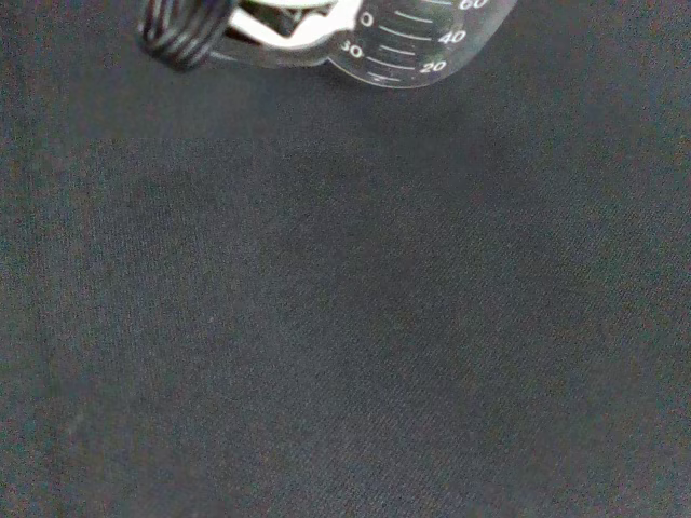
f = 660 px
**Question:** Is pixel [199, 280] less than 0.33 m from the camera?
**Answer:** yes

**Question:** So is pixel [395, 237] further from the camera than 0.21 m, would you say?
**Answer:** no

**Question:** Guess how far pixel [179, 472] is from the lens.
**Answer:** 0.124 m

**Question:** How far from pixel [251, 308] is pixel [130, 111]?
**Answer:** 0.054 m

